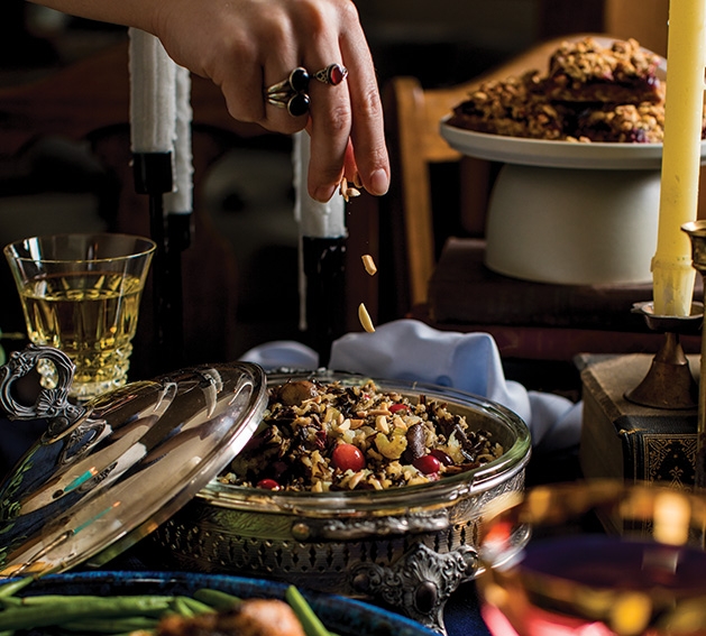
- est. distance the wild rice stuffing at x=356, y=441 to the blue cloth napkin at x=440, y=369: 230 mm
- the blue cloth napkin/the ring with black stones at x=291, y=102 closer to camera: The ring with black stones
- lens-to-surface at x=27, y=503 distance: 863 mm
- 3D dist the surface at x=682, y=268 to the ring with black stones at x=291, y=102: 276 mm
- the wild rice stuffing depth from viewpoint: 918 mm
